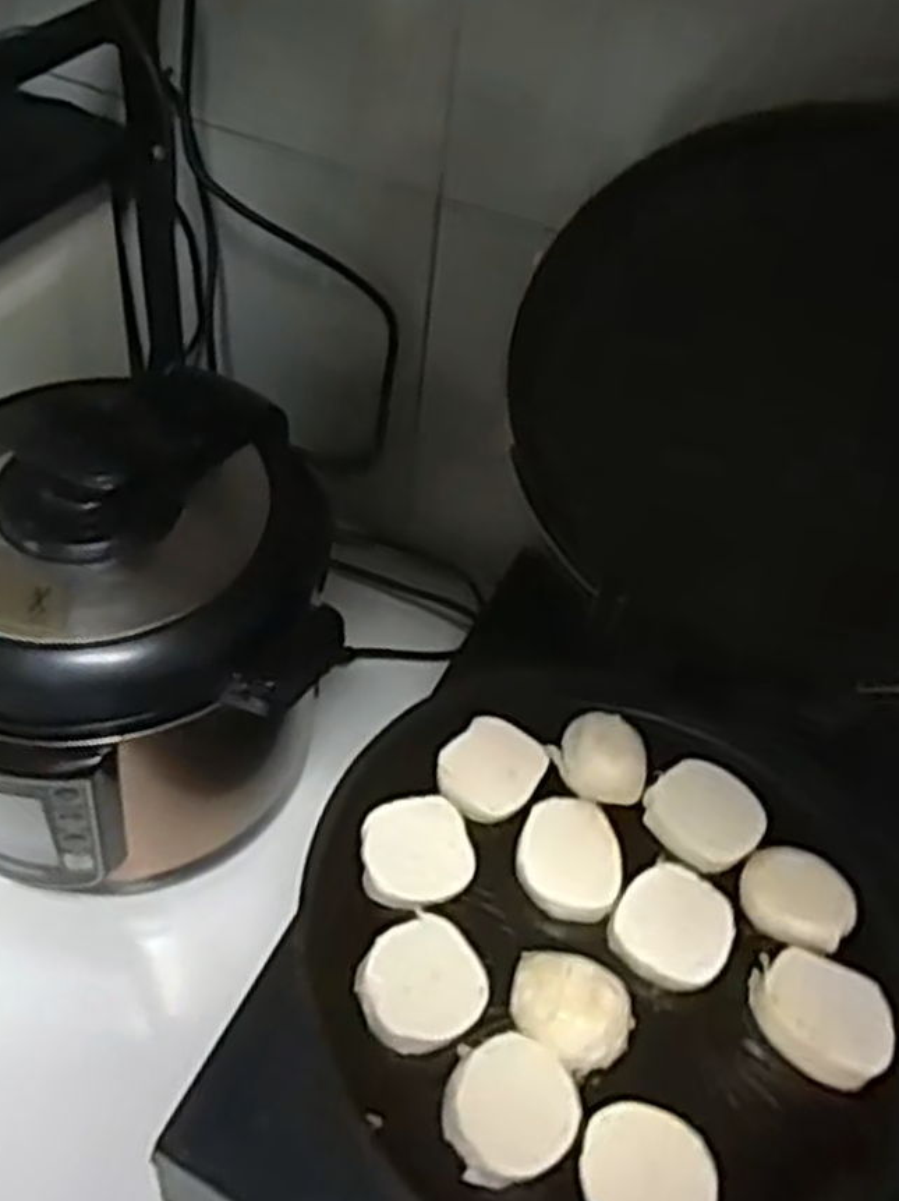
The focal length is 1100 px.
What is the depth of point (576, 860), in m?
0.61
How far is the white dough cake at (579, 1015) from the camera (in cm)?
55.2
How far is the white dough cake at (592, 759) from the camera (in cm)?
67.8
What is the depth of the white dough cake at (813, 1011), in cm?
55.3
